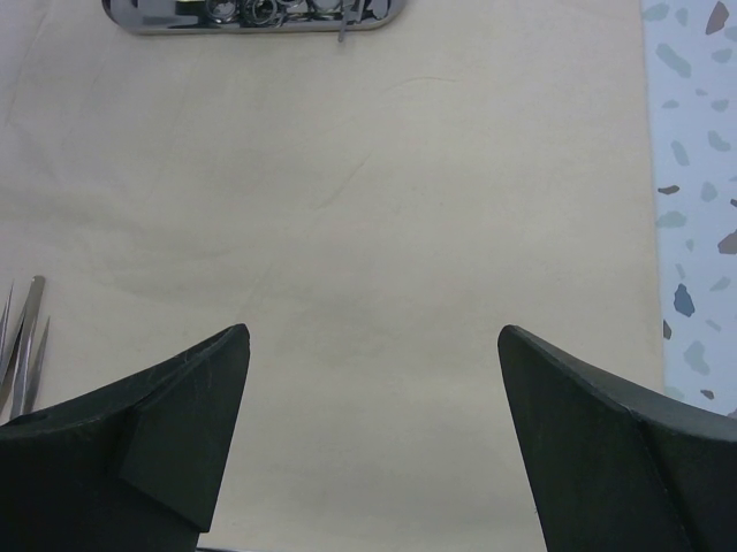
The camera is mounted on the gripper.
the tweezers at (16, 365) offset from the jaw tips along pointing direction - 82 millimetres.
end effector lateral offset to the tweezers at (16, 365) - Left: 265 millimetres.
